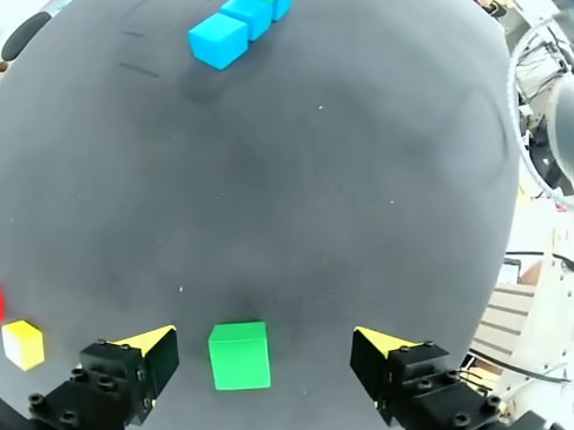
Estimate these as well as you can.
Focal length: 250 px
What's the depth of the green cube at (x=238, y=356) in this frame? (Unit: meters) 0.107m.
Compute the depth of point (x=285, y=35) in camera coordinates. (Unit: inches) 6.8in.
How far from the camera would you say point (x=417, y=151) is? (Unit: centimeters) 17.2cm.
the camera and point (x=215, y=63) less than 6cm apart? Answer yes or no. No.
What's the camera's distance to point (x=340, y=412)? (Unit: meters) 0.136m.
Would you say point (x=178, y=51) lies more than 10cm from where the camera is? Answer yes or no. Yes.
